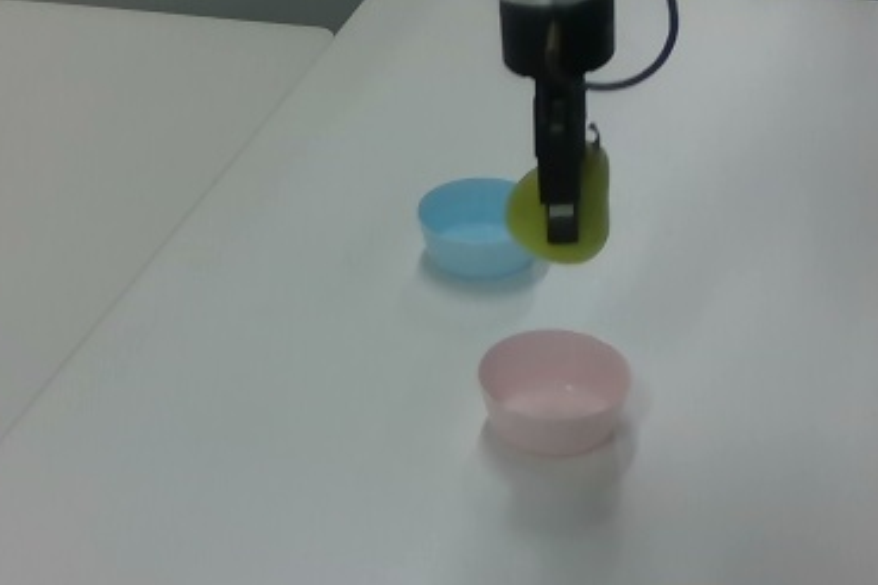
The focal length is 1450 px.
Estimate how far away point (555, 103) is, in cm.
95.2
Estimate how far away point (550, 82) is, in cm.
94.2
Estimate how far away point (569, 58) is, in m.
0.93
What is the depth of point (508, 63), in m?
0.96
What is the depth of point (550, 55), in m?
0.93
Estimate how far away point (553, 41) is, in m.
0.93
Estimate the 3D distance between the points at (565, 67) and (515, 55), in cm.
3.4
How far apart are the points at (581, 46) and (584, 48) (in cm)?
0.2
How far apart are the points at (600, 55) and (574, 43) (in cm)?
2.4
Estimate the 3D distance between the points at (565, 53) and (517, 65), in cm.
3.4
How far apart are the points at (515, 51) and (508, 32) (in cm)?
1.3
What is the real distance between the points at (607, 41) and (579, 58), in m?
0.03
